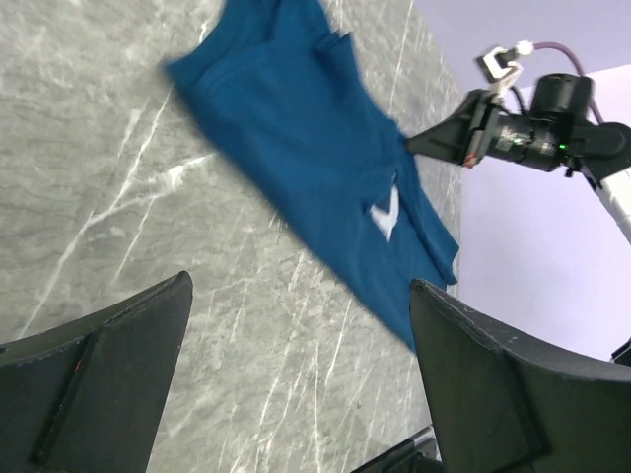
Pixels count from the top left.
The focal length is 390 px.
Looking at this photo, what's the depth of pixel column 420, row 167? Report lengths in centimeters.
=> 65.0 centimeters
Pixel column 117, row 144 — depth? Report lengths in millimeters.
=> 229 millimeters
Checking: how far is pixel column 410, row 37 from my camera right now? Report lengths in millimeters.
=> 630 millimeters
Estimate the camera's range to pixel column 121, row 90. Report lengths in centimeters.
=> 23.1 centimeters
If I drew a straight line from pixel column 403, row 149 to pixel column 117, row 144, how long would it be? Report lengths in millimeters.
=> 400 millimeters
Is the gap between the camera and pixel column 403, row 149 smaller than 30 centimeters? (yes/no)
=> no
